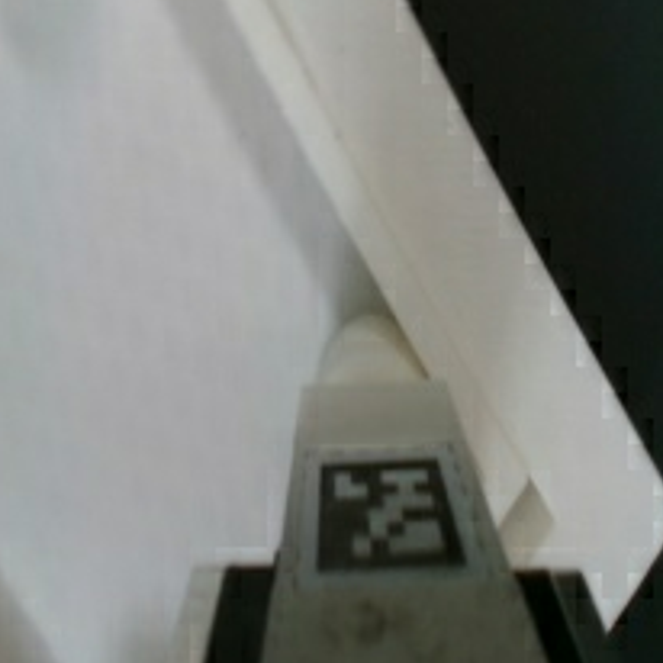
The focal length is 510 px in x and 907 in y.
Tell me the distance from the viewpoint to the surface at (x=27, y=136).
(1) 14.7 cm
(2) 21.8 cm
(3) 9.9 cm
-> (1)
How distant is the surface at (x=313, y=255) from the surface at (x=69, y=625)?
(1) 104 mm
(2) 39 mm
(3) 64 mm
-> (1)
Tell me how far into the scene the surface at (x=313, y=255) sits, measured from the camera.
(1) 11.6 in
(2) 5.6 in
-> (2)
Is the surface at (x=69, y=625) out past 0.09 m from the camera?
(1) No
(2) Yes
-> (2)
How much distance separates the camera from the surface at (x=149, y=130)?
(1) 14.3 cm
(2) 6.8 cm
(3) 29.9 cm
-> (1)
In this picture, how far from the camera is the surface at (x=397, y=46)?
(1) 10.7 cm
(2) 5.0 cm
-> (1)
